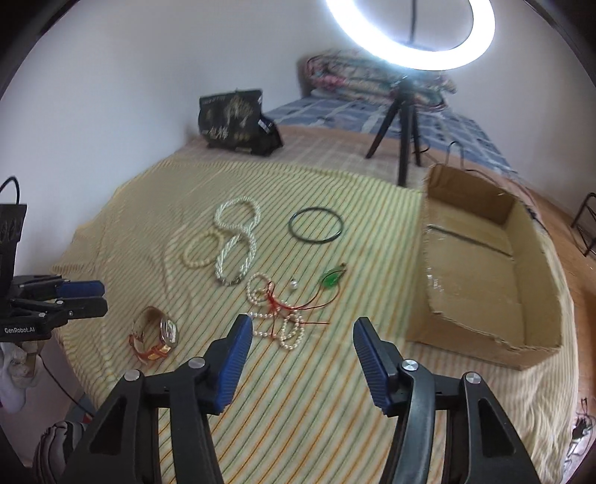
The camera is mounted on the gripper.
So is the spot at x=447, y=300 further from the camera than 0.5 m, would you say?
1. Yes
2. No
2.
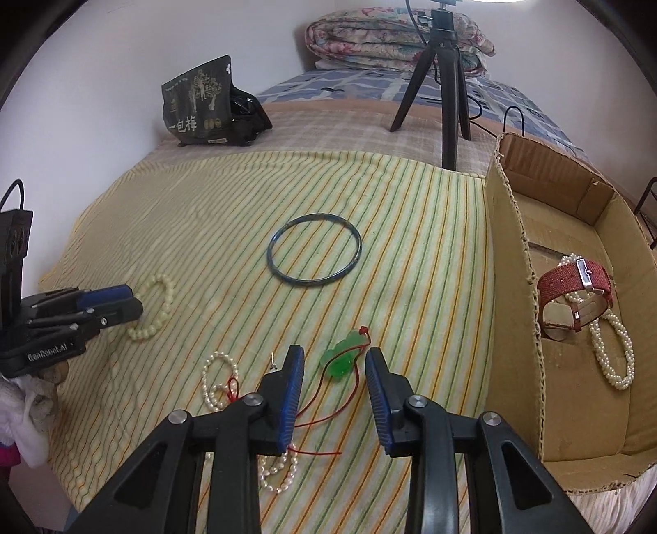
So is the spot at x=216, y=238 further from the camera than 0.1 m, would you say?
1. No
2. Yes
2.
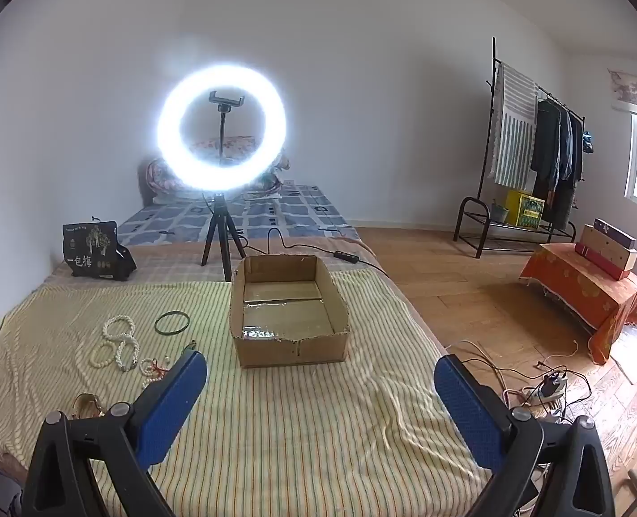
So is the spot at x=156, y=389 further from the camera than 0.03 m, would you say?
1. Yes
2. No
1.
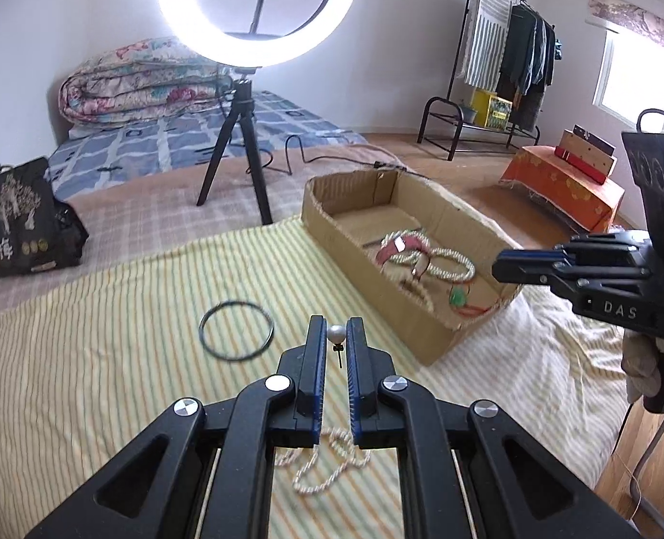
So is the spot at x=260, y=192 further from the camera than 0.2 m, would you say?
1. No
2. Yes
2.
